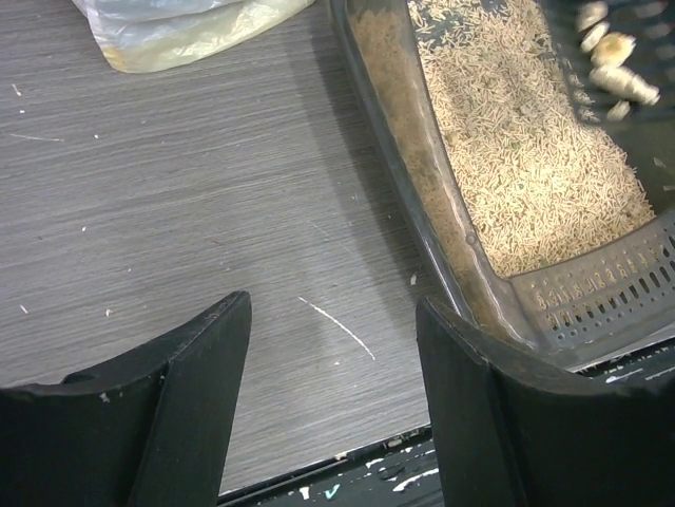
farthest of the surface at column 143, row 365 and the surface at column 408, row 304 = surface at column 408, row 304
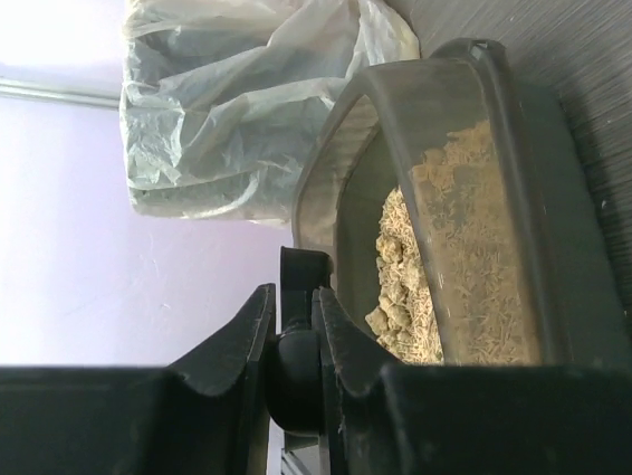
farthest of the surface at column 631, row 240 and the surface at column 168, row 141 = surface at column 168, row 141
